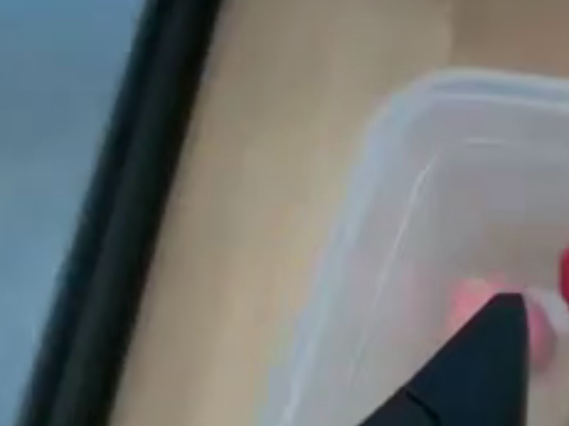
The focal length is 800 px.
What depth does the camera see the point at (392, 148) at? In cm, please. It's roughly 19.6 centimetres from the lens.
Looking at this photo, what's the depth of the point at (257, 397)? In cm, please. Its depth is about 28.1 centimetres.
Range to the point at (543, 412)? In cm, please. Its depth is about 22.9 centimetres.
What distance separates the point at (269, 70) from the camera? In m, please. I'd say 0.323 metres.
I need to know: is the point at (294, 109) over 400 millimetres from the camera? No
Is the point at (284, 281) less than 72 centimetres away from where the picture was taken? Yes
